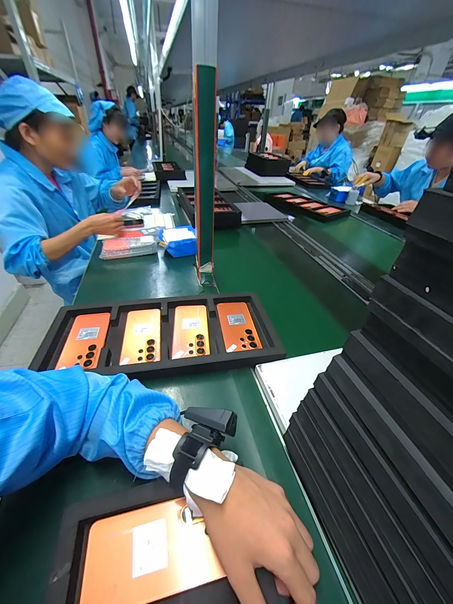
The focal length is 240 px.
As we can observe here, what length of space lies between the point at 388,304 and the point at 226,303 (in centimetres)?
43.5

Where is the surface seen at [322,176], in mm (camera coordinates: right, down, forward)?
(834, -1087, 2174)

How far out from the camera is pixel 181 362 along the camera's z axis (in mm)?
439

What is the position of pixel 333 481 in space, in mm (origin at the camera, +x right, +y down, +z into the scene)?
(117, 199, 256)

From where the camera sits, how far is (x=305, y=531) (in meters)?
0.253

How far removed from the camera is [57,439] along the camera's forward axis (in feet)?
0.881

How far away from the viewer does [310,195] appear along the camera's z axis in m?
1.869

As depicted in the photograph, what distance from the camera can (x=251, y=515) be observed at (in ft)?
0.755

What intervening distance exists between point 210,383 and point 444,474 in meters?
0.343

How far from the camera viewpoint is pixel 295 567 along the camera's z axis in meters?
0.210

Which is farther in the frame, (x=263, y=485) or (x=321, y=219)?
(x=321, y=219)

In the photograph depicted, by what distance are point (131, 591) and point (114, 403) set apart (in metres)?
0.186

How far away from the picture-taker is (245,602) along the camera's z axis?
7.89 inches

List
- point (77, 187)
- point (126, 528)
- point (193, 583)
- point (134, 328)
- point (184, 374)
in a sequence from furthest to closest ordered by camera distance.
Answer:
point (77, 187)
point (134, 328)
point (184, 374)
point (126, 528)
point (193, 583)

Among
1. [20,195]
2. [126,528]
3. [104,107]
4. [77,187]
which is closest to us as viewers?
[126,528]

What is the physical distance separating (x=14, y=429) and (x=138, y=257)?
0.675 metres

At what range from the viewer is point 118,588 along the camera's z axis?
22.1cm

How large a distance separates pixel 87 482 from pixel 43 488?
55 mm

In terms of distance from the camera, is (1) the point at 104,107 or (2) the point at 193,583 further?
(1) the point at 104,107

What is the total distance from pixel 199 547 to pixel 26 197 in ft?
3.212

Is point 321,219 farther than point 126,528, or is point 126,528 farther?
point 321,219

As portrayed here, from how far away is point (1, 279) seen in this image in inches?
54.57

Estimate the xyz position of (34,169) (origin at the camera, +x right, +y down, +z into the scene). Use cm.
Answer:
(-65.1, -44.1, 79.3)
